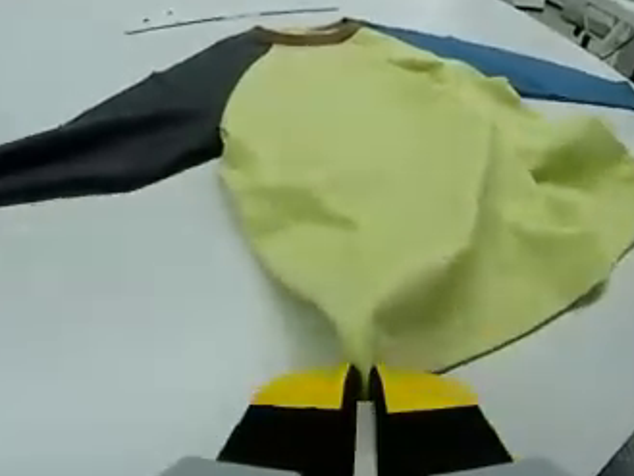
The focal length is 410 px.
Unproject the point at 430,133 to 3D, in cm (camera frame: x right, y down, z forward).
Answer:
(8.8, -8.0, 29.9)

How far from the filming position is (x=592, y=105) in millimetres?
413

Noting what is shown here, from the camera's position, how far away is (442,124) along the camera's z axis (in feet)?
1.014

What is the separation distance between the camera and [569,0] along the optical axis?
3.769 meters

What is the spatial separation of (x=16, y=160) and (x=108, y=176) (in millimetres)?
82

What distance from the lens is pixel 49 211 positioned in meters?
0.231

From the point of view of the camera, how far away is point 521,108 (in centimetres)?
35.2

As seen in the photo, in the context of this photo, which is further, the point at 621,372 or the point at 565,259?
the point at 565,259

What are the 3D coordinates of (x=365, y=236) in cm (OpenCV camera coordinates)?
(2.6, -0.1, 22.2)

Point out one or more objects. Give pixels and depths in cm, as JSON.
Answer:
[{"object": "white bench", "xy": [33, 322], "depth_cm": 18.1}, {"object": "garment", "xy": [436, 185], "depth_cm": 25.4}]

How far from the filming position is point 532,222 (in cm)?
24.3

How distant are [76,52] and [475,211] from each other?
0.447 metres

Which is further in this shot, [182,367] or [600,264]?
[600,264]

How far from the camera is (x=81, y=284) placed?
0.201 m

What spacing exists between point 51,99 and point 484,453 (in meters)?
0.415

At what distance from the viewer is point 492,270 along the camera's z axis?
22.1 centimetres

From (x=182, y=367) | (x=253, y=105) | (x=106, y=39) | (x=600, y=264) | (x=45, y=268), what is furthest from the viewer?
(x=106, y=39)

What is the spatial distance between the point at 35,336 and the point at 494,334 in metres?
0.247
